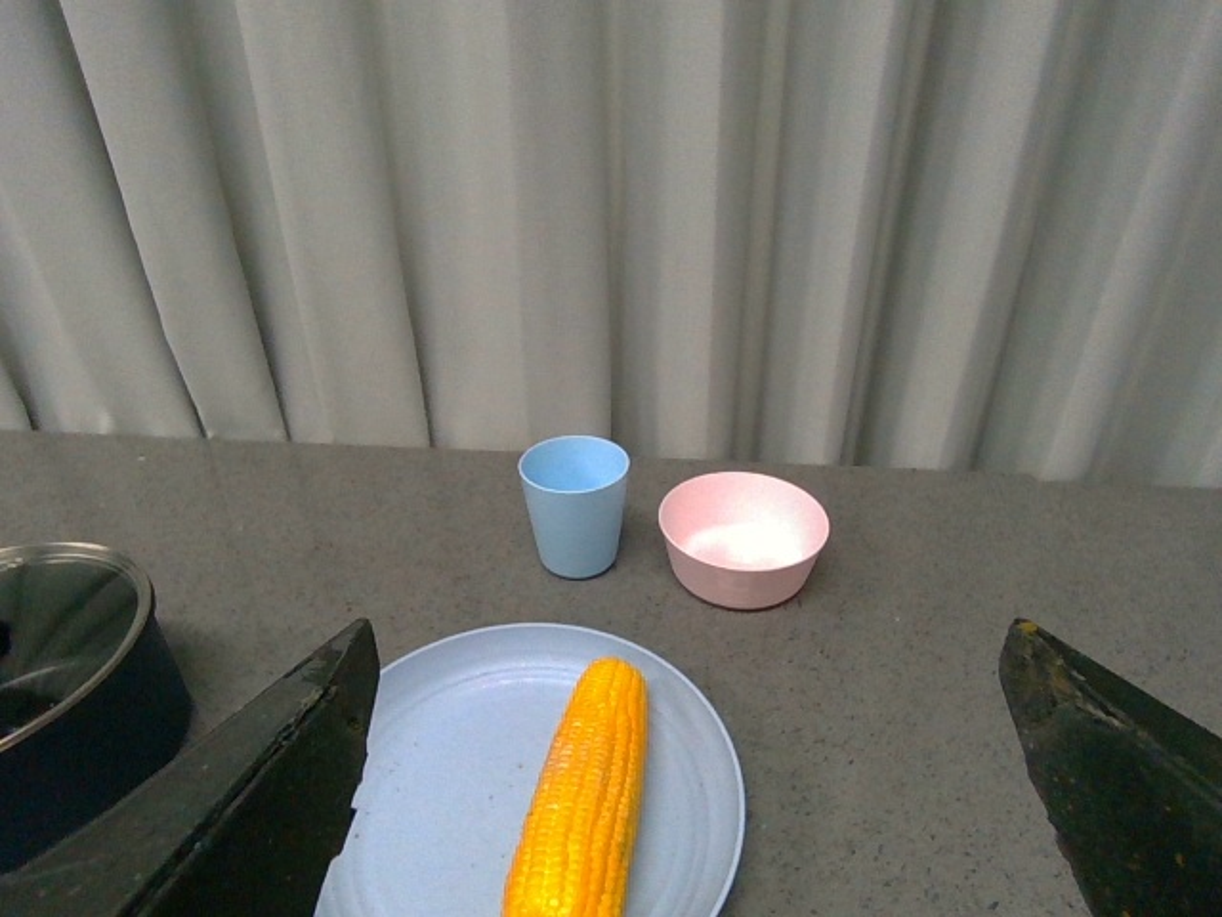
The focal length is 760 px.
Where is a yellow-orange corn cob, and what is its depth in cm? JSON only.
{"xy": [579, 831], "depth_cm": 32.4}
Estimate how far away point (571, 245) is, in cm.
61.4
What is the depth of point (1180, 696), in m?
0.45
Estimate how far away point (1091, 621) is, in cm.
50.4
